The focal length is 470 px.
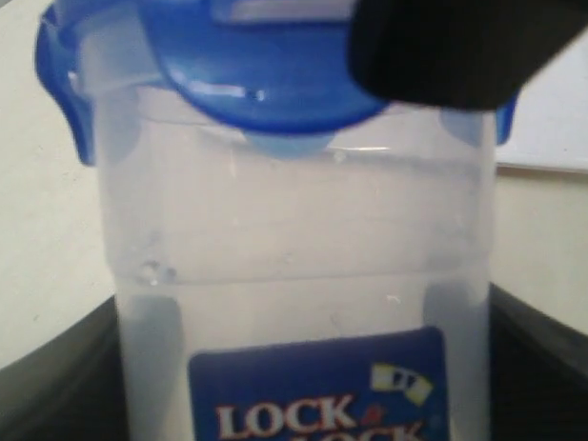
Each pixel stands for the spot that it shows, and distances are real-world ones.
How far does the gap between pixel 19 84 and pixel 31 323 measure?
8.10 inches

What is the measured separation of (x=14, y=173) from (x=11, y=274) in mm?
75

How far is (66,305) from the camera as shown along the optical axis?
0.218 meters

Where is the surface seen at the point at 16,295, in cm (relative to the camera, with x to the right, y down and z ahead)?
(-13.0, 3.5, 22.4)

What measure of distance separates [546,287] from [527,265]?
0.040ft

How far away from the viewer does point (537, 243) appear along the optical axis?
0.722 feet

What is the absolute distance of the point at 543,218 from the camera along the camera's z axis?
0.228 m

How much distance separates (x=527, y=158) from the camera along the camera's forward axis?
0.251 meters

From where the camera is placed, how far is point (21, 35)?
1.260ft

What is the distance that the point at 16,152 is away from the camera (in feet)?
0.950

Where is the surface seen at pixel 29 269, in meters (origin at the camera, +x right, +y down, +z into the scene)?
(-0.129, 0.023, 0.233)

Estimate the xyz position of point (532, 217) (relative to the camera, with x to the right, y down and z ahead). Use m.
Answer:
(0.116, -0.002, 0.229)

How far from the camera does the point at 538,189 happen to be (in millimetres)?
240

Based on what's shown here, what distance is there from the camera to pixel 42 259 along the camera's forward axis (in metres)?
0.236

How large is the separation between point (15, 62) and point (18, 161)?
0.397 feet

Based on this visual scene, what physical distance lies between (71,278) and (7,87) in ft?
0.630

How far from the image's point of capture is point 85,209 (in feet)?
0.839

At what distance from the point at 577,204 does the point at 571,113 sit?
6.9cm
